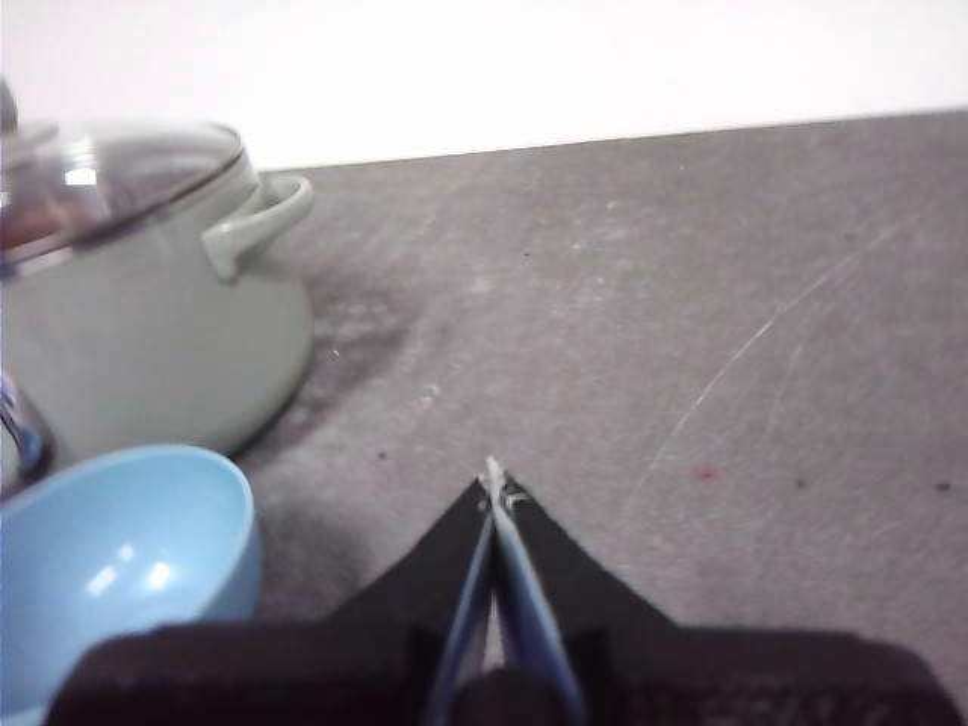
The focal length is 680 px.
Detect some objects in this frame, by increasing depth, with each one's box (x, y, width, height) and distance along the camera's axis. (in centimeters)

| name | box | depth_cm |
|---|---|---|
| blue bowl | [0, 445, 262, 281] | 28.6 |
| gray pot with lid | [0, 86, 312, 403] | 29.3 |

